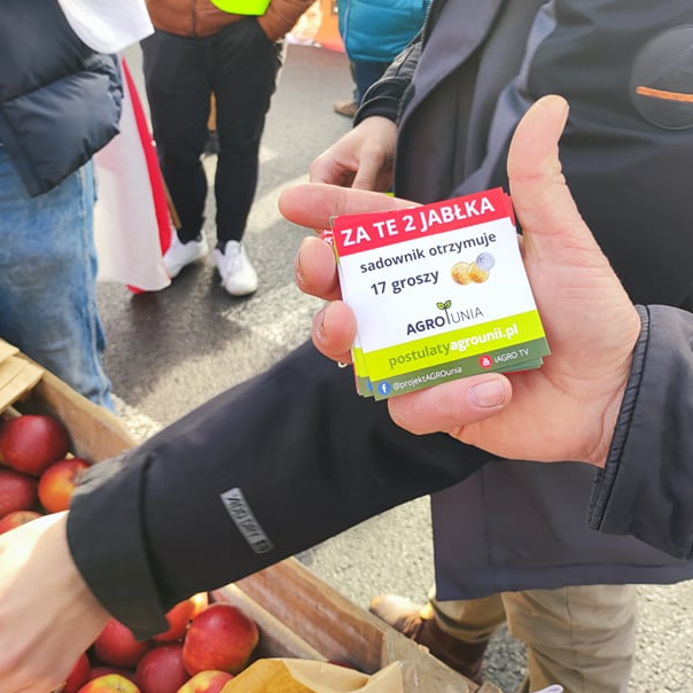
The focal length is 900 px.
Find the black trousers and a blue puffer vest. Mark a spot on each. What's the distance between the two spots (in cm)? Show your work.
Black trousers: at (188, 113), depth ~ 324.5 cm
Blue puffer vest: at (29, 64), depth ~ 166.8 cm
Difference across the image ~ 24.6 cm
Depth difference = 324.5 - 166.8 = 157.7 cm
Distance = sqrt(difference across the image**2 + depth difference**2) = sqrt(24.6**2 + 157.7**2) = 159.6 cm
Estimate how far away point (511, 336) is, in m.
0.987
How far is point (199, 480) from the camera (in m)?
1.108
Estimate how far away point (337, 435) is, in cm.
114.1
